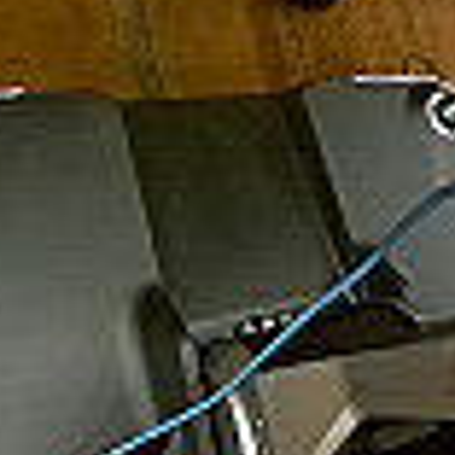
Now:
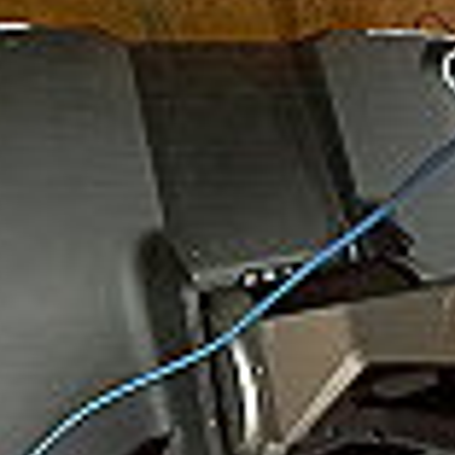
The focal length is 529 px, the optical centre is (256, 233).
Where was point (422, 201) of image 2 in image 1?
[415, 241]
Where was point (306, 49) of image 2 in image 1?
[294, 100]
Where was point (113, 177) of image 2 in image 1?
[109, 234]
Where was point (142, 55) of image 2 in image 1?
[136, 114]
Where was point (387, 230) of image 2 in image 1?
[382, 273]
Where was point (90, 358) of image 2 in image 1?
[89, 417]
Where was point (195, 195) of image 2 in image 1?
[190, 246]
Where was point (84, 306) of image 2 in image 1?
[82, 364]
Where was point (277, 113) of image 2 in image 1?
[268, 162]
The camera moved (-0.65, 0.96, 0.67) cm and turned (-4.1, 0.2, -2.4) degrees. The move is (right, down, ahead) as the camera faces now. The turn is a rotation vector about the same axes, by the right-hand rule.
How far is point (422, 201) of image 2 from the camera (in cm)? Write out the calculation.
Same point in image 1: (415, 241)
Lens distortion: small
Corrected for the turn = (415, 241) rotated by (4.1, -0.2, 2.4) degrees = (413, 210)
Parallax in x = 413 - 422 = -9 px, too small to triangulate
Depth by eye ≈ 53.3 cm
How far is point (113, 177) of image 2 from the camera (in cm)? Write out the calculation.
Same point in image 1: (109, 234)
Lens distortion: small
Corrected for the turn = (109, 234) rotated by (4.1, -0.2, 2.4) degrees = (107, 190)
Parallax in y = 190 - 177 = 13 px
Pixels from centre = 190 - 233 = -43 px
Depth = (focal length × move down - pixels from centre × move ahead) / parallax = (529 × 0.96 - (-43) × 0.67) / 13 = (507.84 - (-28.81)) / 13 = 536.65 / 13 = 41.3 cm
